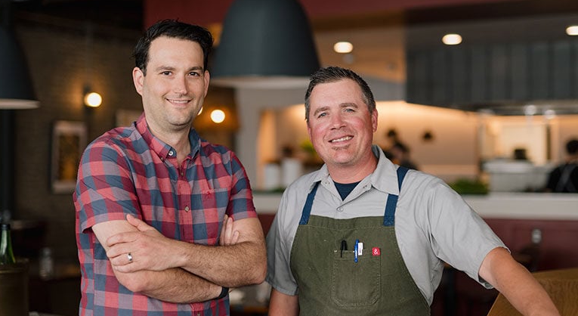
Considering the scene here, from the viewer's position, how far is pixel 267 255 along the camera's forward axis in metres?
2.55

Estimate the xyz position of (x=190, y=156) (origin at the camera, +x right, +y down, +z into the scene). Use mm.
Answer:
(-297, -6, 2393)

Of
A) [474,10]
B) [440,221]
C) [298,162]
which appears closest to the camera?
[440,221]

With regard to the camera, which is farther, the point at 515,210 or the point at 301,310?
the point at 515,210

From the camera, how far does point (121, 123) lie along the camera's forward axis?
35.4 feet

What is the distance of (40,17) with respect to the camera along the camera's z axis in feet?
31.8

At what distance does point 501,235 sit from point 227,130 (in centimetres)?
627

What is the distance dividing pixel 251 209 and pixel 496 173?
829 centimetres

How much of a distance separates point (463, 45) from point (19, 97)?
6348 mm

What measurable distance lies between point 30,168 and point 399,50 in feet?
15.3

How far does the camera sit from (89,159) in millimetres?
2227

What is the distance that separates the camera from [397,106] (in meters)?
13.7

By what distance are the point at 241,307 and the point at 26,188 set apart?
6.03 meters

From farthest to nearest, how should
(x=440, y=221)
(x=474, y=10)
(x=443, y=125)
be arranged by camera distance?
(x=443, y=125)
(x=474, y=10)
(x=440, y=221)

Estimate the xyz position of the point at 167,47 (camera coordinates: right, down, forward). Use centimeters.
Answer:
(-35, -32, 230)

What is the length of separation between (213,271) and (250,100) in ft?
37.2

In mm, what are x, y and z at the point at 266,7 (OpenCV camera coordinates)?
(-95, -627, 3325)

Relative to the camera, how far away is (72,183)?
1020cm

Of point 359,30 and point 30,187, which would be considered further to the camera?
point 30,187

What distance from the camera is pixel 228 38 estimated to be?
3.39 metres

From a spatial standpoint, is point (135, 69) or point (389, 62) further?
point (389, 62)

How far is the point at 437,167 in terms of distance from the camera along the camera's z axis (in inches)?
536

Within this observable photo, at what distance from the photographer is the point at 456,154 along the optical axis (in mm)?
13517
